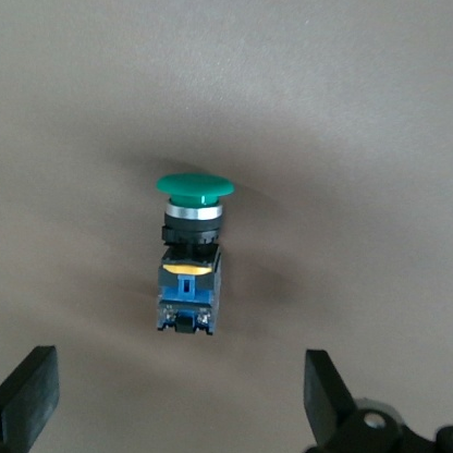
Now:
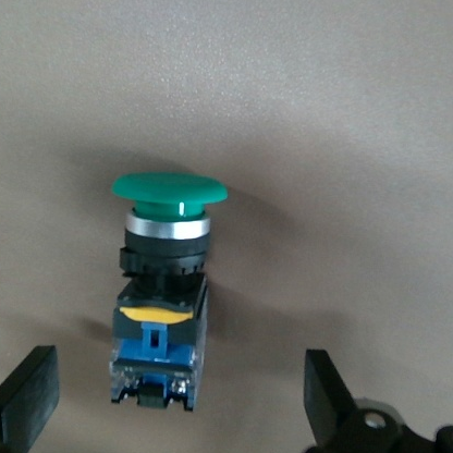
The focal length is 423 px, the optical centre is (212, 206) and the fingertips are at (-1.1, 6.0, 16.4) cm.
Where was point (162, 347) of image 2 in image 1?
[191, 292]
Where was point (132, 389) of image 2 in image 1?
[171, 321]
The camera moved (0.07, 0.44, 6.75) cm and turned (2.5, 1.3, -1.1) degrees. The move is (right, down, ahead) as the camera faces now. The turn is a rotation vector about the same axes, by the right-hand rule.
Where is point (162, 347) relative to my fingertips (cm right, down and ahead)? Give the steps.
Same point in image 1: (191, 292)
Lens distortion: small
Without the rotation = (191, 292) rotated by (-2.5, -1.3, 1.1) degrees = (179, 311)
Parallax in y = 311 - 347 = -36 px
Pixels from centre = 311 - 206 = 105 px
Depth = (focal length × move down - pixels from centre × move ahead) / parallax = (423 × 0.44 - 105 × 6.75) / (-36) = (186.12 - 708.75) / (-36) = -522.63 / (-36) = 14.5 cm
Right of the camera = (x - centre x) × depth / focal length = (162 - 212) × 14.5 / 423 = -1.7 cm
Down from the camera = (y - centre y) × depth / focal length = (347 - 206) × 14.5 / 423 = 4.8 cm
From the fingertips = (right, down, depth) - fingertips = (-1.7, 4.8, 14.5) - (-1.1, 6.0, 16.4) = (-0.6, -1.2, -1.9) cm
Between the fingers? maybe
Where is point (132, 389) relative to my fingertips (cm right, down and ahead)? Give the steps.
Same point in image 1: (171, 321)
Lens distortion: small
Without the rotation = (171, 321) rotated by (-2.5, -1.3, 1.1) degrees = (158, 340)
Parallax in y = 340 - 389 = -49 px
Pixels from centre = 340 - 206 = 134 px
Depth = (focal length × move down - pixels from centre × move ahead) / parallax = (423 × 0.44 - 134 × 6.75) / (-49) = (186.12 - 904.5) / (-49) = -718.38 / (-49) = 14.7 cm
Right of the camera = (x - centre x) × depth / focal length = (132 - 212) × 14.7 / 423 = -2.8 cm
Down from the camera = (y - centre y) × depth / focal length = (389 - 206) × 14.7 / 423 = 6.4 cm
From the fingertips = (right, down, depth) - fingertips = (-2.8, 6.4, 14.7) - (-1.1, 6.0, 16.4) = (-1.7, 0.4, -1.7) cm
Between the fingers? yes
